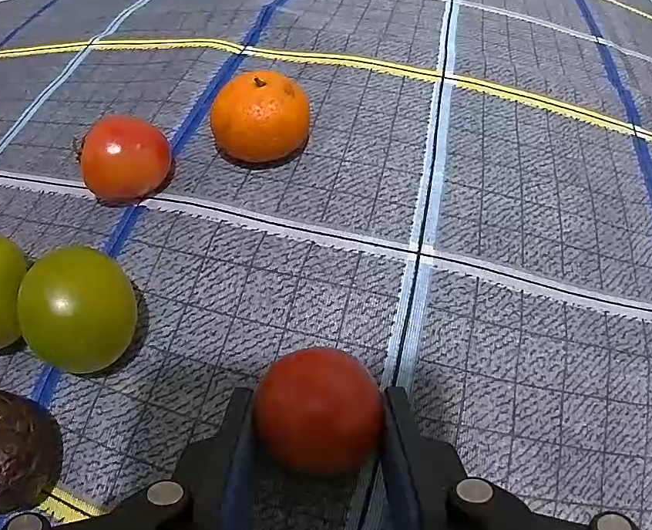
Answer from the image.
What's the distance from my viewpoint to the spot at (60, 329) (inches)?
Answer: Roughly 4.3 in
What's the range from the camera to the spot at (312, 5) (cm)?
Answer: Roughly 26.2 cm
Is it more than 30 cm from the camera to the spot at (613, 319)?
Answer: No
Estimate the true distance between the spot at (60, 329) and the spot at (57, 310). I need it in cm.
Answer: Roughly 0.5 cm
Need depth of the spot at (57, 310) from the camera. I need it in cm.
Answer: Roughly 11.0 cm
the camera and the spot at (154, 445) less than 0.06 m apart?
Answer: No
